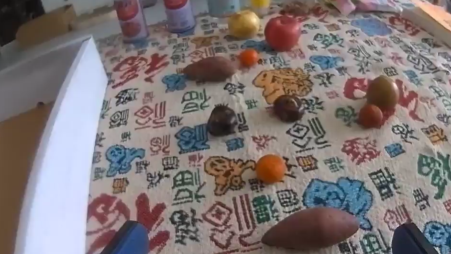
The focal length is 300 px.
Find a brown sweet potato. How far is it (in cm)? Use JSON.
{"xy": [315, 227], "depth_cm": 24.5}
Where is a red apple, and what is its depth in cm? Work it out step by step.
Position in the image: (281, 30)
Edges: (264, 33), (300, 33)
Size in the image = 300 - 264 = 36 px
True size ≈ 6.5 cm
Depth = focal length * true size / size in the image = 300 * 6.5 / 36 = 54.2 cm
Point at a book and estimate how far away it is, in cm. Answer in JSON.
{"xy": [430, 17], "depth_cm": 59.0}
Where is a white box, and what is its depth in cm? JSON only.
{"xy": [69, 76], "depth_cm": 33.8}
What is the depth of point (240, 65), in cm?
50.2
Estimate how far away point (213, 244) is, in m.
0.274
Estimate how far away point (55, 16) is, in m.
2.059
